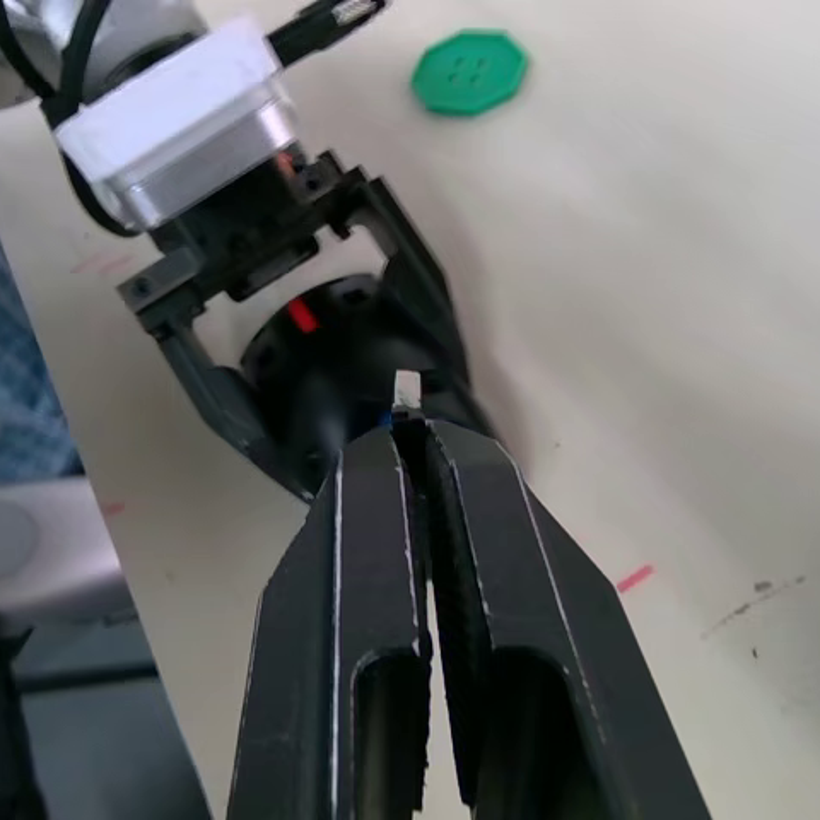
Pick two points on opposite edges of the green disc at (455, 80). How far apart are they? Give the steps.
Actual size: about 4.6 cm
Endpoints: (419, 98), (520, 48)
Apparent size = sqrt((520 - 419)^2 + (98 - 48)^2) = 113 px
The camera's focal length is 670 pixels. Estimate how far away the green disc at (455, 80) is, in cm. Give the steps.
Distance from the camera = focal length * actual size / apparent size = 670 * 4.6 / 113 = 27.3 cm
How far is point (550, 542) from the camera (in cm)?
6.7
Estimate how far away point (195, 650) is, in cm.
20.7
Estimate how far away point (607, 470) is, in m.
0.199
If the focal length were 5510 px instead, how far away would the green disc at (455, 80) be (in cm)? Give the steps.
Distance from the camera = focal length * actual size / apparent size = 5510 * 4.6 / 113 = 224.3 cm
